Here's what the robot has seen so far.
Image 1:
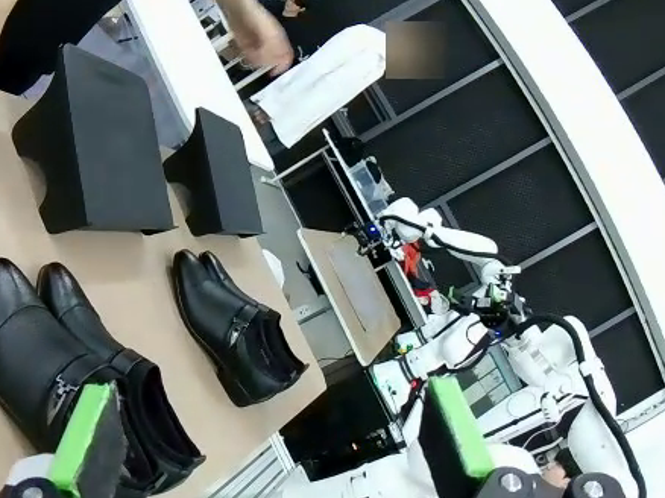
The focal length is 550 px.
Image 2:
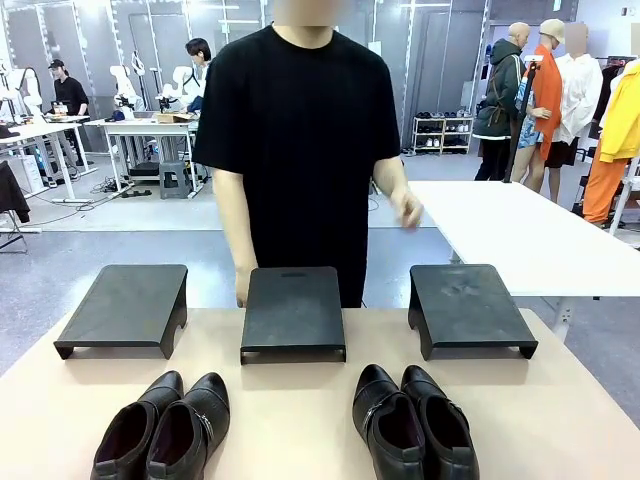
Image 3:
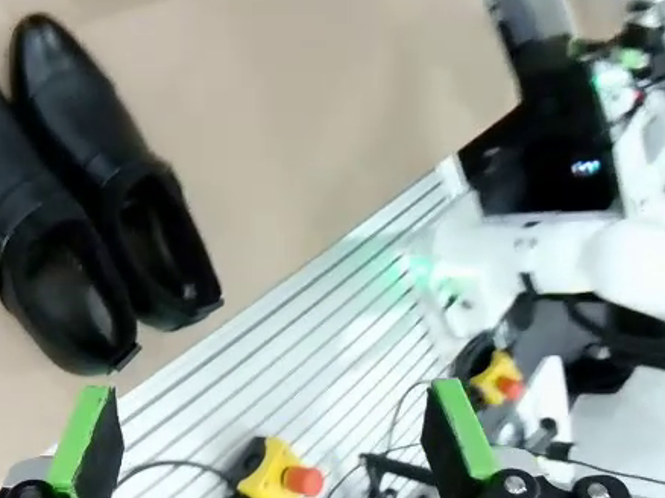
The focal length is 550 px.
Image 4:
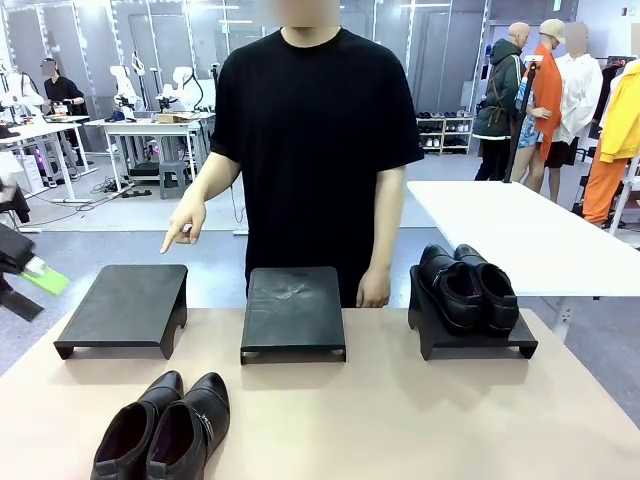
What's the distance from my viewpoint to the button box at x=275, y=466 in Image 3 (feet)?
2.1 ft

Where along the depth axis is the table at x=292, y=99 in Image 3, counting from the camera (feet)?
1.9 ft

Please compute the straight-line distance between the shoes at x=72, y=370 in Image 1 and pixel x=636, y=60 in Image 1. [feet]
15.3 ft

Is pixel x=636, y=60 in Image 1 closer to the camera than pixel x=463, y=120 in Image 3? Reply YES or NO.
NO

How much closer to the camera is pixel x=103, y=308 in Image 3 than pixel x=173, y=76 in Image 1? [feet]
3.2 ft

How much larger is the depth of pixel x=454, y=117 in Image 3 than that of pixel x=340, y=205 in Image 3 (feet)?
0.5 ft

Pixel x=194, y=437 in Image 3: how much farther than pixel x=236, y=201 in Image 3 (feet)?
0.4 ft

